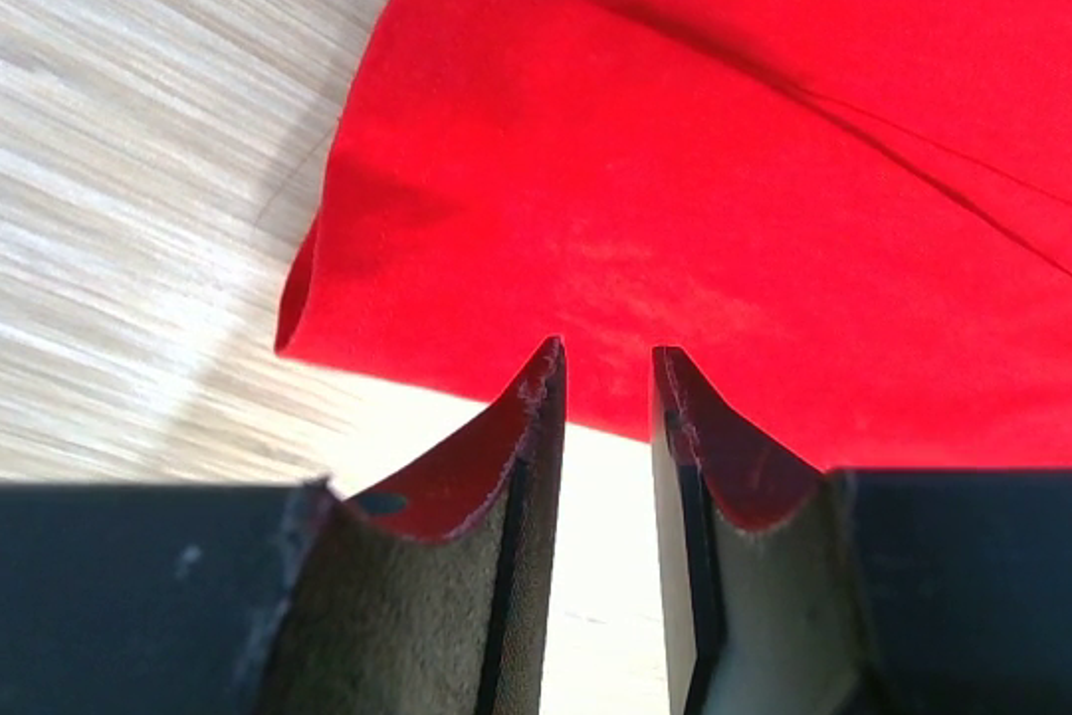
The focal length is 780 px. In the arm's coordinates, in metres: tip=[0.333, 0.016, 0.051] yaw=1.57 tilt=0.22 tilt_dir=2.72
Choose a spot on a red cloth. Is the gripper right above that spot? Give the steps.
Red cloth: pixel (851, 92)
Spot straight below the gripper: (599, 241)
Error right in the image: about 0.053 m
Error up in the image: about 0.036 m
Image right, in the arm's axes = (cos(yaw), sin(yaw)) = (cos(1.57), sin(1.57)) = (0.001, 1.000)
Image up, in the arm's axes = (-sin(yaw), cos(yaw)) = (-1.000, 0.001)
Move = error right * image right + error up * image up = 0.053 * (0.001, 1.000) + 0.036 * (-1.000, 0.001) = (-0.036, 0.053) m
Target = tip + move = (0.333, 0.016) + (-0.036, 0.053) = (0.297, 0.069) m
Length of the move = sqrt((-0.036)^2 + 0.053^2) = 0.064 m
Lined up (within 0.02 m)? 0.064 >= 0.02, so no
